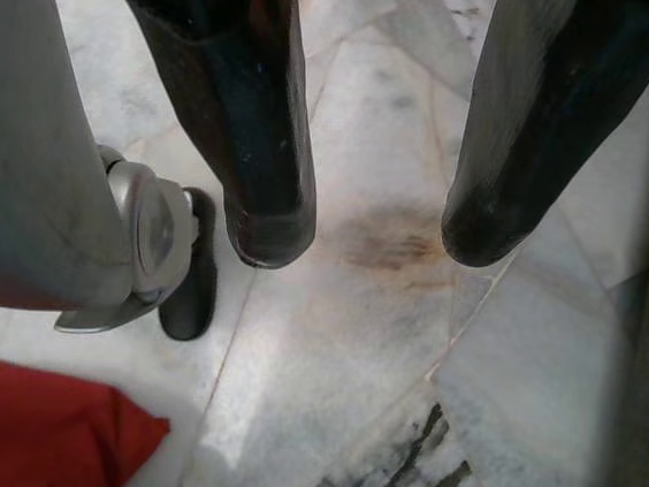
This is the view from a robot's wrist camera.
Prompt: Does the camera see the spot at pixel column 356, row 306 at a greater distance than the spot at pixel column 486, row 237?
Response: yep

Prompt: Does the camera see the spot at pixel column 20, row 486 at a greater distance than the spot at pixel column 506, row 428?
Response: nope

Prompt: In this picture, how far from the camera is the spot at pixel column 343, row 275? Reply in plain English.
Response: That's 0.600 m.

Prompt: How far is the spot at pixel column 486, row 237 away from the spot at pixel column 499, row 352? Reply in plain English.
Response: The distance is about 0.563 m.

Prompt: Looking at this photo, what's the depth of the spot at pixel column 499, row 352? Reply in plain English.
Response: Approximately 0.589 m.

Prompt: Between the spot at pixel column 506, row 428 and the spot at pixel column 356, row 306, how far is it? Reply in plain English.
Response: ~0.253 m

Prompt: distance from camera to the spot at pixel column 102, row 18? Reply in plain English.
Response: I'd say 0.642 m.

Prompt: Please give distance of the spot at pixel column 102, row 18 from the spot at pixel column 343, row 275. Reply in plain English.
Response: About 0.488 m apart.

